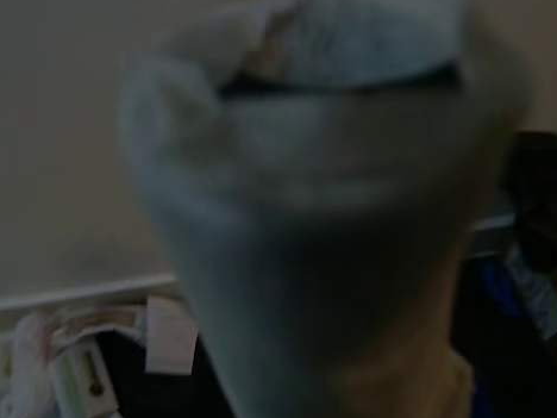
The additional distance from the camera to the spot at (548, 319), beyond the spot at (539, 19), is 17.2cm.
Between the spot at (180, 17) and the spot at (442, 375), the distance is 26.6cm.
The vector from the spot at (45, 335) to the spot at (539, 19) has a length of 57.9cm.
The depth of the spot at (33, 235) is 47.4cm.
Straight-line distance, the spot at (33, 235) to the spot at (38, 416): 20.8cm.
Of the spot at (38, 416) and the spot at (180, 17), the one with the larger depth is the spot at (38, 416).
